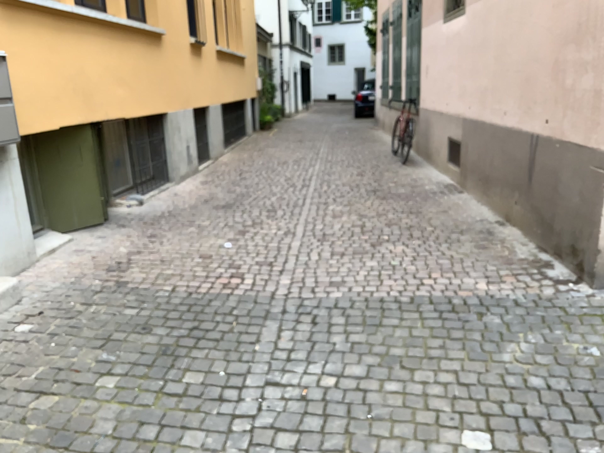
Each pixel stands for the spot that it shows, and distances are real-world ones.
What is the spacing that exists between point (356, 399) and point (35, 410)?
1.48 metres

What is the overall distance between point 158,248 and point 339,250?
5.45 feet

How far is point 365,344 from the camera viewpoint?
114 inches

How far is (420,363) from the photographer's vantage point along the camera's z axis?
267 centimetres

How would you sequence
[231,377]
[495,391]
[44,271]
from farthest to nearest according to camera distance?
[44,271]
[231,377]
[495,391]

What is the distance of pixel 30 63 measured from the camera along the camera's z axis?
4.11m

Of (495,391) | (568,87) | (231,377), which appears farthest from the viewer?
(568,87)

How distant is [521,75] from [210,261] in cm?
319

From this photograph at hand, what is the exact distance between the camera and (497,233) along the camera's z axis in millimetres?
4695

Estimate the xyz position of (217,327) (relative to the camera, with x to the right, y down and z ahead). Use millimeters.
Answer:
(-498, 631, 3156)

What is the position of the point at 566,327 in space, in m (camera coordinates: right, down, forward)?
(1.55, 0.58, 2.92)

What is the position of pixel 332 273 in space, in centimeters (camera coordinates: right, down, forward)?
(28, 37, 398)

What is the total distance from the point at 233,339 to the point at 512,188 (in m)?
3.14

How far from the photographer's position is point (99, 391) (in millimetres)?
2480

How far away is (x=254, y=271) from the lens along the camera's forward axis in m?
4.08

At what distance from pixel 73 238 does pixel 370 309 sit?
122 inches

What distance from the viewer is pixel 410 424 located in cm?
220

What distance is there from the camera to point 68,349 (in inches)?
112

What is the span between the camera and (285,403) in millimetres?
2406

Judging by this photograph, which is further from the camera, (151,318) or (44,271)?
(44,271)

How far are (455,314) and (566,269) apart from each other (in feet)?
3.69

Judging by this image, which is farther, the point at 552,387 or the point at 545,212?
the point at 545,212

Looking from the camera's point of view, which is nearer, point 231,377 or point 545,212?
point 231,377
